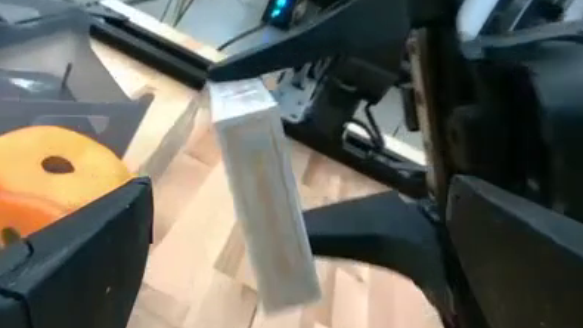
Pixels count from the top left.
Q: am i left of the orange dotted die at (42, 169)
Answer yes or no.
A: No.
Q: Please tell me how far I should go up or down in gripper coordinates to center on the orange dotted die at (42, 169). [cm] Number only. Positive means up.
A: -6.3
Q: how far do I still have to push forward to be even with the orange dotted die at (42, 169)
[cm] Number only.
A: 13.9
